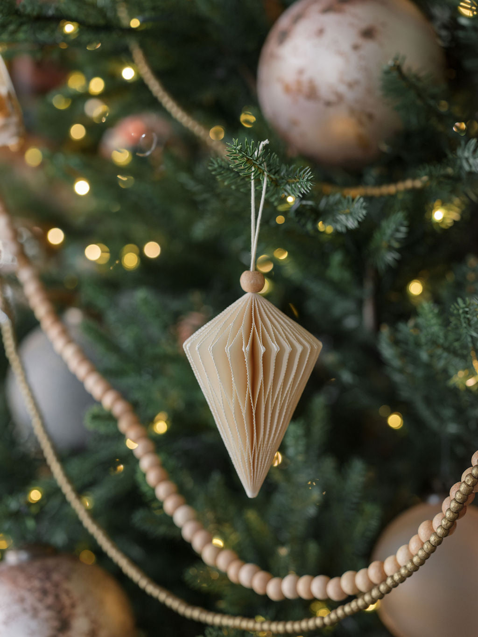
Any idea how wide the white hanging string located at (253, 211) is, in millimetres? 6 millimeters
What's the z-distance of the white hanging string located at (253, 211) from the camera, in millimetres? 395 millimeters
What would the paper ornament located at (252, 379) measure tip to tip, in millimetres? 123 millimeters
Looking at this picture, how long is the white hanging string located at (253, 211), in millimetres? 75 millimeters
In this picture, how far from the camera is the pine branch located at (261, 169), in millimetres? 384 millimeters
